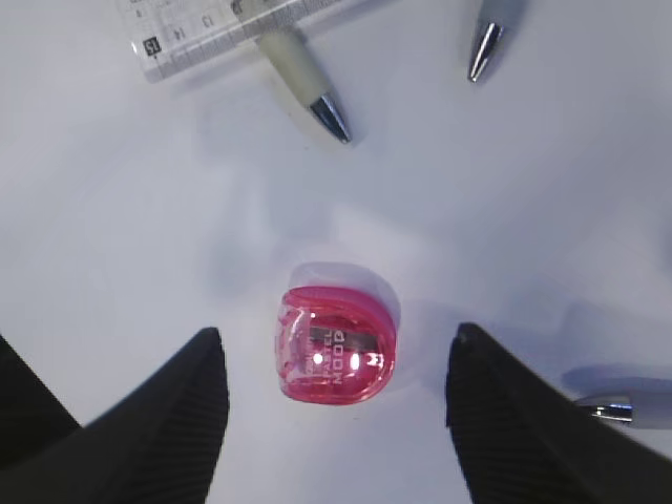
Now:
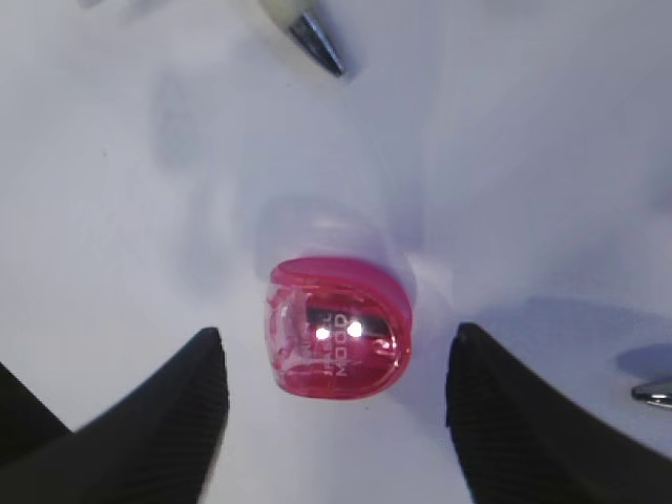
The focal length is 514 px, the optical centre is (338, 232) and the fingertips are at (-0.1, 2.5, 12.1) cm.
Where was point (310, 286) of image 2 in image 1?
[315, 307]
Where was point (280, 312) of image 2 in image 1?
[288, 330]
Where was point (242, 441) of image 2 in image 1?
[246, 444]
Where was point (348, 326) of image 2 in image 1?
[344, 341]
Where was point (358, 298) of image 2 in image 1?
[353, 320]
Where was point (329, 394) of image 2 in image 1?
[326, 400]
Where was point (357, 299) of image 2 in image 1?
[352, 321]
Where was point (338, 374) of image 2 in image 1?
[335, 382]
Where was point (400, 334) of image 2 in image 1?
[387, 350]
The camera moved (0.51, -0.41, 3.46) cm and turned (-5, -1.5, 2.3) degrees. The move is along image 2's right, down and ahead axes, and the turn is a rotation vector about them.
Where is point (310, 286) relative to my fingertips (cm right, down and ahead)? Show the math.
Match in image 1: (315, 307)
Lens distortion: small
With the camera's turn undone = (315, 307) rotated by (5, 1.5, -2.3) degrees = (331, 262)
Disparity in y = 262 - 286 = -24 px
Pixels from centre = 262 - 232 = 30 px
Depth = (focal length × move down - pixels from centre × move ahead) / disparity = (514 × (-0.41) - 30 × 3.46) / (-24) = (-210.74 - 103.8) / (-24) = -314.54 / (-24) = 13.1 cm
Right of the camera = (x - centre x) × depth / focal length = (310 - 338) × 13.1 / 514 = -0.7 cm
Down from the camera = (y - centre y) × depth / focal length = (286 - 232) × 13.1 / 514 = 1.4 cm
Offset = (right, down, depth) - fingertips = (-0.7, 1.4, 13.1) - (-0.1, 2.5, 12.1) = (-0.6, -1.1, 1.0) cm
Would closing now pinch that exact spot? maybe
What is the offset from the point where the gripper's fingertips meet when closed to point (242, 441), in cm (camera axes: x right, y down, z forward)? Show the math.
Match in image 1: (246, 444)
Lens distortion: small
With the camera's turn undone = (246, 444) rotated by (5, 1.5, -2.3) degrees = (270, 396)
Disparity in y = 396 - 441 = -45 px
Pixels from centre = 396 - 232 = 164 px
Depth = (focal length × move down - pixels from centre × move ahead) / disparity = (514 × (-0.41) - 164 × 3.46) / (-45) = (-210.74 - 567.44) / (-45) = -778.18 / (-45) = 17.3 cm
Right of the camera = (x - centre x) × depth / focal length = (242 - 338) × 17.3 / 514 = -3.2 cm
Down from the camera = (y - centre y) × depth / focal length = (441 - 232) × 17.3 / 514 = 7.0 cm
Offset = (right, down, depth) - fingertips = (-3.2, 7.0, 17.3) - (-0.1, 2.5, 12.1) = (-3.1, 4.5, 5.2) cm
Would closing now pinch that exact spot? no
